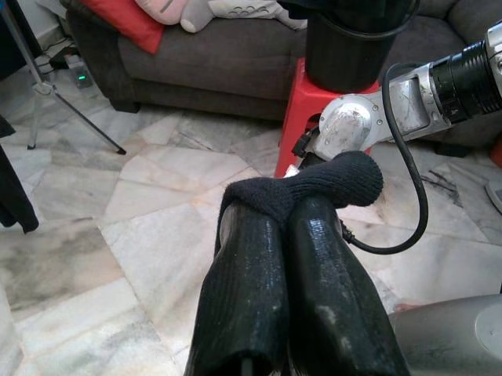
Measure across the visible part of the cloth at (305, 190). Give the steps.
Actual size ≈ 5.2 cm
Edges: (219, 210), (381, 173)
Size in the image = √((381 - 219)² + (210 - 173)²) = 166 px
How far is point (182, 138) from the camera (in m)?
1.452
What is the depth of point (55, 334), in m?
0.850
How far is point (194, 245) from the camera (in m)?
1.079
